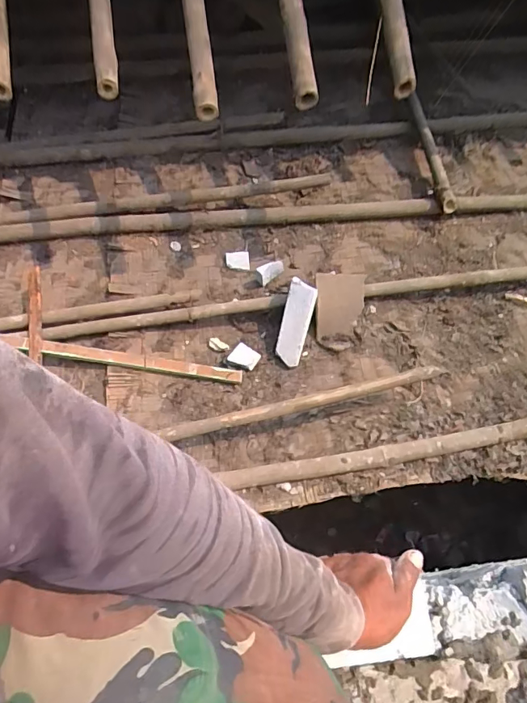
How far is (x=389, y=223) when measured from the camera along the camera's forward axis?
1.665 m

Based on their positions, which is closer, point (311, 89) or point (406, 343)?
point (311, 89)

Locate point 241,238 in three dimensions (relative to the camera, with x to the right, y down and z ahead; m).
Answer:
(-0.075, -0.386, 1.631)

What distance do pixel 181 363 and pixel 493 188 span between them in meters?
1.326

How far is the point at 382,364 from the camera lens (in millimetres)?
1430

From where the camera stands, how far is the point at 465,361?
4.640 feet

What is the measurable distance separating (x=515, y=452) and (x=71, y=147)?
1795 mm

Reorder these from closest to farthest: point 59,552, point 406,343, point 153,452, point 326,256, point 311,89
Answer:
point 59,552 → point 153,452 → point 311,89 → point 406,343 → point 326,256

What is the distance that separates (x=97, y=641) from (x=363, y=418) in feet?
3.577

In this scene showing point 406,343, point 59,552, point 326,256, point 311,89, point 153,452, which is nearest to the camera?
point 59,552

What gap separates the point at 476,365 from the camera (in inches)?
55.35

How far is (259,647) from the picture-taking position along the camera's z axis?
325mm

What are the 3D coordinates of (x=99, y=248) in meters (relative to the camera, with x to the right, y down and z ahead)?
(-0.549, -0.343, 1.604)

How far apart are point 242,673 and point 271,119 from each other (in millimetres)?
1879

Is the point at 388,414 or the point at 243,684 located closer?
the point at 243,684

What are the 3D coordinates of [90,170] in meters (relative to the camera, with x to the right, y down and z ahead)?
(-0.637, -0.667, 1.781)

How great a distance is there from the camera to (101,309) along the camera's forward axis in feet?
4.780

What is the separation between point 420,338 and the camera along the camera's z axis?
1452 millimetres

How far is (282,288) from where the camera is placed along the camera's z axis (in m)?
1.541

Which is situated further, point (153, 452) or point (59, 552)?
point (153, 452)

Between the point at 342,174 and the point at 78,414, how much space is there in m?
1.750

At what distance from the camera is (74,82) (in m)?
1.919

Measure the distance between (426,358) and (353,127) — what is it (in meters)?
1.005
